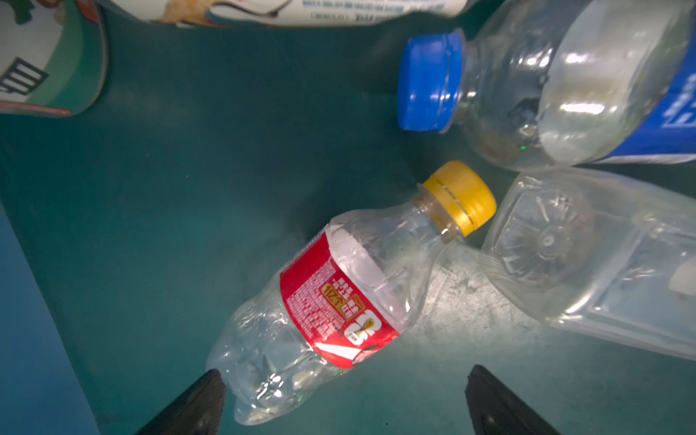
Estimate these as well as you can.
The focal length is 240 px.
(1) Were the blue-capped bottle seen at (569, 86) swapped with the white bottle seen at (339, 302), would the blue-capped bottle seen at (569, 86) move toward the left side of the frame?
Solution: yes
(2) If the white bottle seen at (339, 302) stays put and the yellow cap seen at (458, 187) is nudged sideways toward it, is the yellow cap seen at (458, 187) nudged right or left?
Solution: left
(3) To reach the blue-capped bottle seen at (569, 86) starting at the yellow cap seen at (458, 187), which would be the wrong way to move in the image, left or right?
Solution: left
